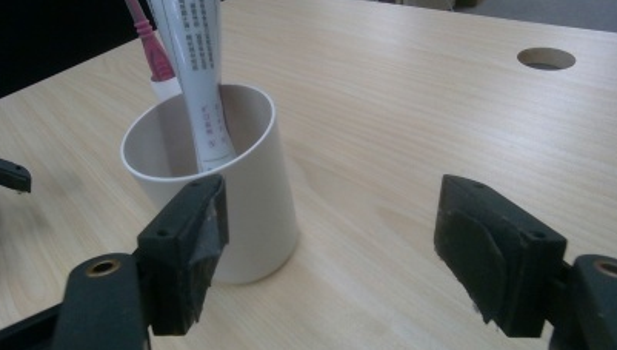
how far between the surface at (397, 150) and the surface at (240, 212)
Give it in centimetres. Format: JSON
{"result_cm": 15.9}

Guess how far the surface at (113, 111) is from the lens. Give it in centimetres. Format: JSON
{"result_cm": 37.6}

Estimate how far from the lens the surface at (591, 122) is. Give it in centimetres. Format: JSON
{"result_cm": 26.5}

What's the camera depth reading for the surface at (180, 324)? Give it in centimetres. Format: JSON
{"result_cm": 6.9}

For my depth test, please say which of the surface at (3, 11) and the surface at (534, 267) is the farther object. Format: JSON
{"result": "surface at (3, 11)"}

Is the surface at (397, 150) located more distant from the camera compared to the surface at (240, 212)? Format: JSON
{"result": true}

